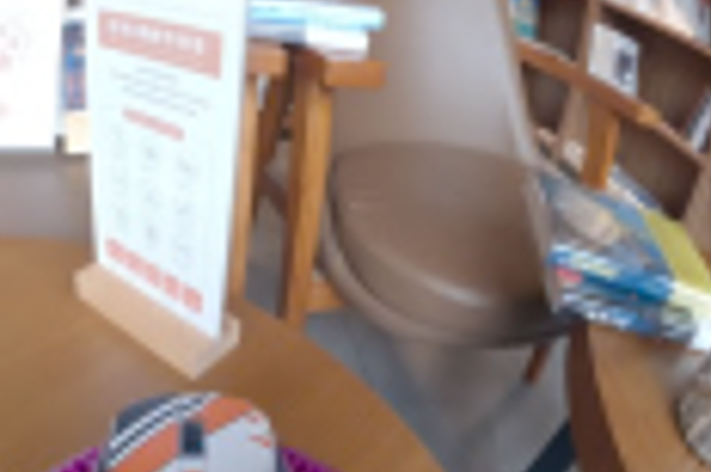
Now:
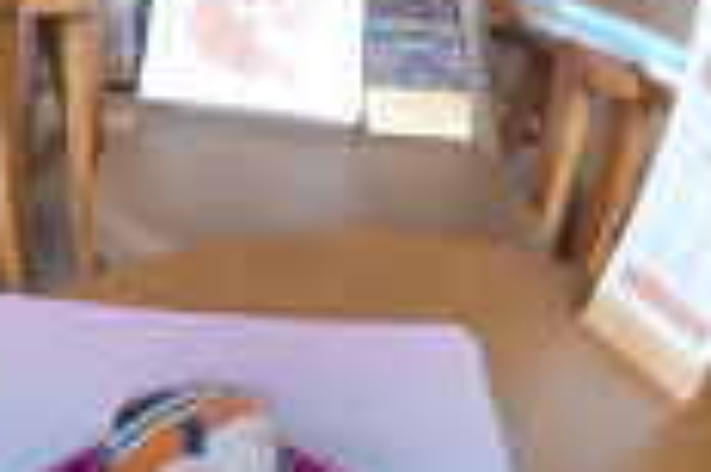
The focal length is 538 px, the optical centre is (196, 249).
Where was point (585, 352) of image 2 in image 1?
[64, 322]
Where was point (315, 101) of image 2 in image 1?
[19, 132]
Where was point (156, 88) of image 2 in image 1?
out of view
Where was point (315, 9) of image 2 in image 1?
[21, 49]
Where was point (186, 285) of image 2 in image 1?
out of view
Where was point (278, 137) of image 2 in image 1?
out of view
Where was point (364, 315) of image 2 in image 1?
out of view
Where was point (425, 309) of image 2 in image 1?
out of view
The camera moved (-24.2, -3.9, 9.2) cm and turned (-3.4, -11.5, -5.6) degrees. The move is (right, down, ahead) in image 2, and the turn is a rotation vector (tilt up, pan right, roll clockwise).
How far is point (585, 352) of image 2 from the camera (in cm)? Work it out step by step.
Same point in image 1: (64, 322)
Lens distortion: too large to triangulate
Depth by eye ≈ 24.4 cm
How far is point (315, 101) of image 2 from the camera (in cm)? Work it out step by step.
Same point in image 1: (19, 132)
Lens distortion: too large to triangulate
Depth by eye ≈ 67.2 cm
